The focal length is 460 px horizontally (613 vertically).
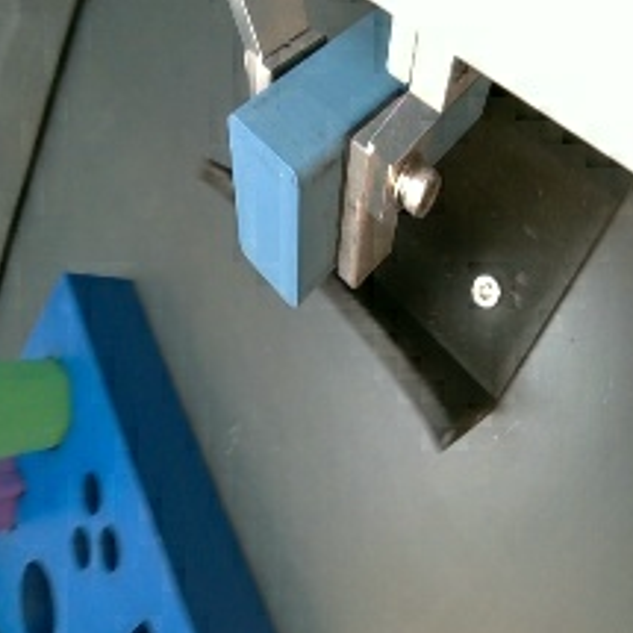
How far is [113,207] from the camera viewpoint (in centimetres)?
32.9

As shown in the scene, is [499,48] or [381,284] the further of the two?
[381,284]

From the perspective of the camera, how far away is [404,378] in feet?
0.495

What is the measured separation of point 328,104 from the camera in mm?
124

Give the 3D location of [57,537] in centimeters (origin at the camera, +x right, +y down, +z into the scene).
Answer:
(-15.7, 10.0, 27.0)

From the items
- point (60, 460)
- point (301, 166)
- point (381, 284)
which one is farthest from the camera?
point (60, 460)

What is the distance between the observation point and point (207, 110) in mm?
283

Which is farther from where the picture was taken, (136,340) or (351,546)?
(136,340)

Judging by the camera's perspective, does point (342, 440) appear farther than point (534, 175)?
Yes

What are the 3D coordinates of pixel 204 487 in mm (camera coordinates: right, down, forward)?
(-65, 75, 266)

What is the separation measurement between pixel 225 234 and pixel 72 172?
0.560ft

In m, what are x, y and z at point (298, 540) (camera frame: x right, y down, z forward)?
(-0.009, 0.088, 0.243)

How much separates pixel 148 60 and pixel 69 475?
8.34 inches

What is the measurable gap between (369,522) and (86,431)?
0.163 metres

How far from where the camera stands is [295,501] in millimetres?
244

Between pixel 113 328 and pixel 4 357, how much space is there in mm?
205

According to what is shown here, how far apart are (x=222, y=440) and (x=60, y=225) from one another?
210 millimetres

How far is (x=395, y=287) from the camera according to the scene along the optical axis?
0.692ft

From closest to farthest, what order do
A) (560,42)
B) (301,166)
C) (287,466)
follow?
1. (560,42)
2. (301,166)
3. (287,466)

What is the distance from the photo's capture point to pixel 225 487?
0.269 meters

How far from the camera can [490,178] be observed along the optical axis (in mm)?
192

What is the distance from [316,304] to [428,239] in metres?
0.064

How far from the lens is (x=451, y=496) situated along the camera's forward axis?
20.4 centimetres
